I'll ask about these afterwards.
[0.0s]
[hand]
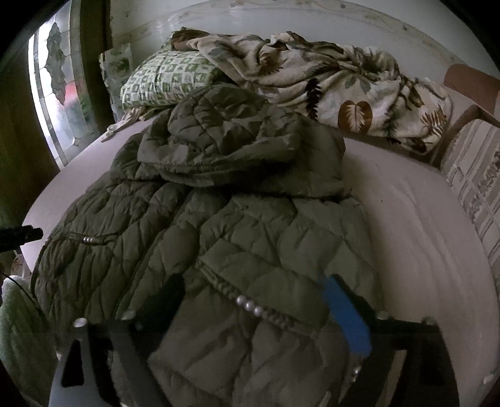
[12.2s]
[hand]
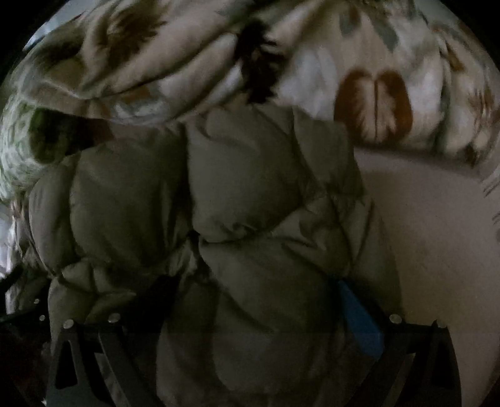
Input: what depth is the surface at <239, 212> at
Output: 9.4 cm
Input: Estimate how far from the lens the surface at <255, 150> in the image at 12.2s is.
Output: 9.6 cm
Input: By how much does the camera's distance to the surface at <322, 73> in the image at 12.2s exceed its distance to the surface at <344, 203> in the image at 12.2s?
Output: 4.7 cm
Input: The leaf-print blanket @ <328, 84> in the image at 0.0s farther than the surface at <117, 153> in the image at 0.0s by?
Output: 16.7 cm
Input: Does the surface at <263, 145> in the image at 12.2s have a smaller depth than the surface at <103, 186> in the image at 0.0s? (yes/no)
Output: yes
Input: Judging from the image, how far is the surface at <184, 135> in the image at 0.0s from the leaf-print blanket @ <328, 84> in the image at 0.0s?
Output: 48.4 cm
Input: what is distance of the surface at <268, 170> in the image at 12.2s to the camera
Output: 9.5 cm
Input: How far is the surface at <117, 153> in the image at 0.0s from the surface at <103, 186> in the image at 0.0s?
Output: 6.8 cm
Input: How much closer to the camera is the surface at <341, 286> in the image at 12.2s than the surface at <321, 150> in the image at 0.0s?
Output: 20.6 cm
